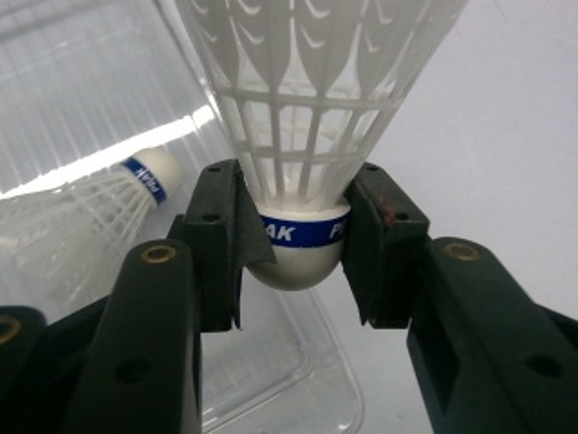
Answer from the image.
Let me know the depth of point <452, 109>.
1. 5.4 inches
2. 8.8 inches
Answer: 2.
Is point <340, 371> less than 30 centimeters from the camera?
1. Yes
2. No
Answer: 1.
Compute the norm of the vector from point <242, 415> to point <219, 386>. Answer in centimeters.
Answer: 1.8 centimeters
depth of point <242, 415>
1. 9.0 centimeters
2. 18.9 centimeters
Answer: 2.
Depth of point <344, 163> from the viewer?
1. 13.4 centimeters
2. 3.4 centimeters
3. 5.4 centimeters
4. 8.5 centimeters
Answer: 4.
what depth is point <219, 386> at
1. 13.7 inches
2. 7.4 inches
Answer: 2.
